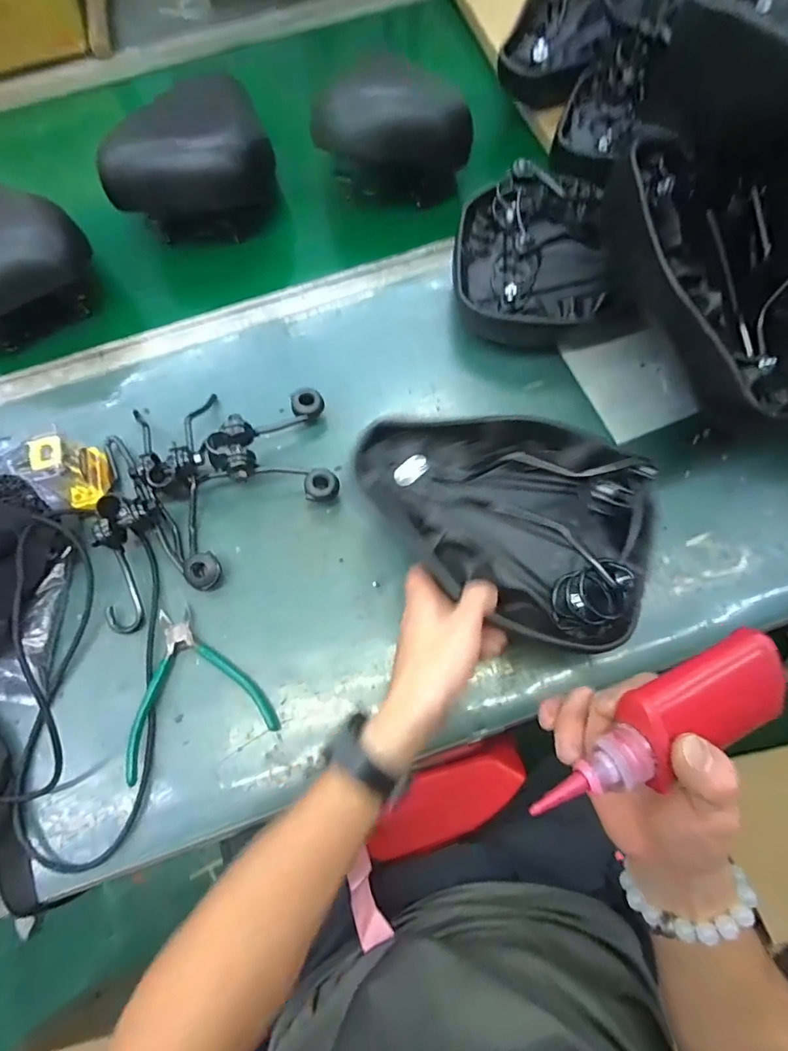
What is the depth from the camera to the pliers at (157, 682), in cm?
46.0
